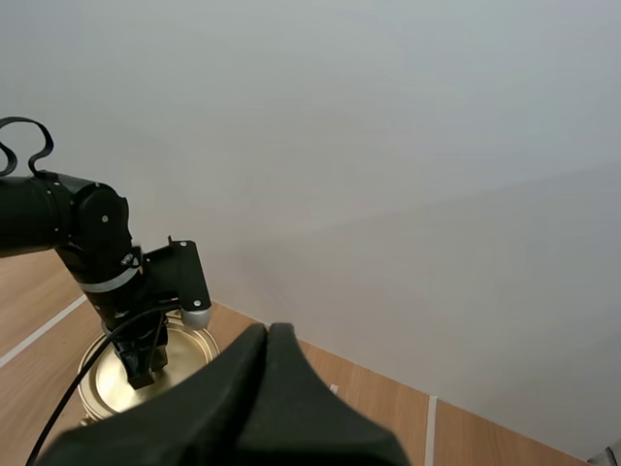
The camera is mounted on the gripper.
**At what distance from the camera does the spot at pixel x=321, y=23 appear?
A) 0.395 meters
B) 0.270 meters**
A) 0.395 meters

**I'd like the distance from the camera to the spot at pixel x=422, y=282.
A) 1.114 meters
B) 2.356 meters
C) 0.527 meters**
C) 0.527 meters

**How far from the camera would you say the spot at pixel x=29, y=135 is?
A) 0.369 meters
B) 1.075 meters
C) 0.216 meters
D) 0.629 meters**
D) 0.629 meters

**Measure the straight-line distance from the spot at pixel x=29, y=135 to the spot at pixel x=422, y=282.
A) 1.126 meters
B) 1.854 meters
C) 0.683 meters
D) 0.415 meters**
C) 0.683 meters

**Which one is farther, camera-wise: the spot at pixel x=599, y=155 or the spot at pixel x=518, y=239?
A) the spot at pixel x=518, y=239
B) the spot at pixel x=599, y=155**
A) the spot at pixel x=518, y=239

